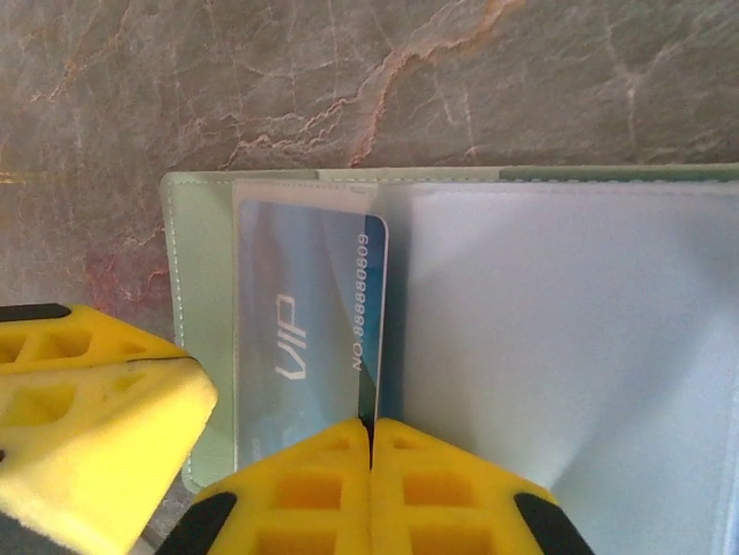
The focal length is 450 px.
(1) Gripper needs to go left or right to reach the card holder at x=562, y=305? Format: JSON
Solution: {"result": "right"}
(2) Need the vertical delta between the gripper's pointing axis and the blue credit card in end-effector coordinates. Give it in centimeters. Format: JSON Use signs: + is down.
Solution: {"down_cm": -2.8}
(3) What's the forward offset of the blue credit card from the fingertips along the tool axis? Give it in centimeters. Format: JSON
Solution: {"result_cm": 2.9}
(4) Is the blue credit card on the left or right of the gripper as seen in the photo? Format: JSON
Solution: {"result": "left"}
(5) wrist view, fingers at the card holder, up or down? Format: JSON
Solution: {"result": "up"}
